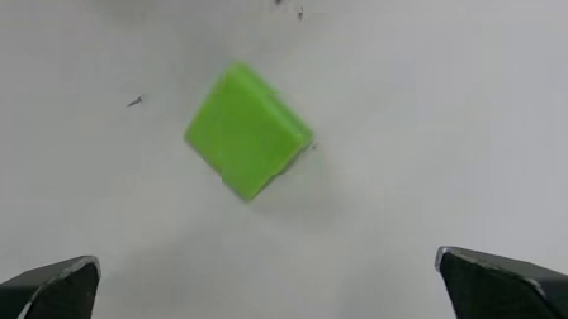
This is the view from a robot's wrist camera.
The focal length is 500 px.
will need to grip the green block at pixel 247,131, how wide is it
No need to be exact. 0.03 m
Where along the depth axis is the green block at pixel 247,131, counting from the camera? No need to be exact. 0.14 m
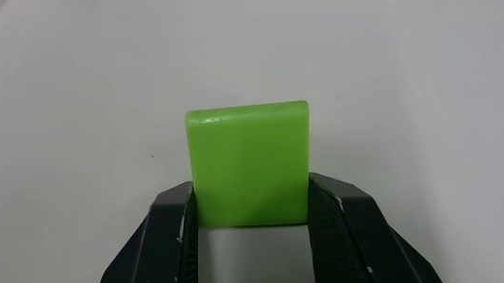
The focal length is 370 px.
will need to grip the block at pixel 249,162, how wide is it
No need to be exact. 0.03 m
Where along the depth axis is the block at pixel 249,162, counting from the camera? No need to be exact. 0.09 m
